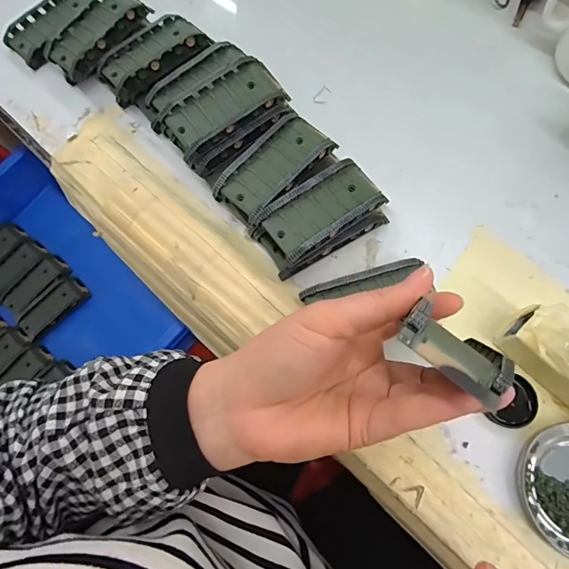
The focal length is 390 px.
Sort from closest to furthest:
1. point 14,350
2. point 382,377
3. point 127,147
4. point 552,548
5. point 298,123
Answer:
1. point 382,377
2. point 552,548
3. point 298,123
4. point 127,147
5. point 14,350

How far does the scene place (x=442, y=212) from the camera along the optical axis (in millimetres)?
319

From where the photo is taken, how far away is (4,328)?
541 millimetres

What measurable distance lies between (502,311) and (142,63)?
35.2 cm

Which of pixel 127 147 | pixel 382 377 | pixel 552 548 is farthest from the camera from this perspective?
pixel 127 147

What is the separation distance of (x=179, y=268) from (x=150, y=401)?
11.9 centimetres

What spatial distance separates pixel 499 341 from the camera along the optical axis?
0.912 ft

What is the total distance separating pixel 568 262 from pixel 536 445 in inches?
5.51

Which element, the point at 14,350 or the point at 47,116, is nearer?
the point at 47,116

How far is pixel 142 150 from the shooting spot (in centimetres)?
34.4

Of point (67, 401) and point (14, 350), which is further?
point (14, 350)

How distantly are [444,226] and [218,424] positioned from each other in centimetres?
23.0

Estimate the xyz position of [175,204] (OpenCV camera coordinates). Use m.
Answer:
(-0.089, -0.065, 0.321)

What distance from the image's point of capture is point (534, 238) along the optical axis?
0.306 meters

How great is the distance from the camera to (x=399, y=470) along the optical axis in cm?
25.9

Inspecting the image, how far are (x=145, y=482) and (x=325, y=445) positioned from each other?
0.317ft

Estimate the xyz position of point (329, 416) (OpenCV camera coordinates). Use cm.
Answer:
(2.2, 6.6, 19.7)

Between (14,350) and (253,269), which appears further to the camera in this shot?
(14,350)

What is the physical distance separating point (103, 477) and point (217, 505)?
0.131 m

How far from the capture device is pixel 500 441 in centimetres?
26.0

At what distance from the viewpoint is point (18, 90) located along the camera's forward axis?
373mm

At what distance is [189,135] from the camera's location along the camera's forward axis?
30.3 cm

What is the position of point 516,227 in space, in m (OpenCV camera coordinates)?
(0.183, -0.045, 0.311)
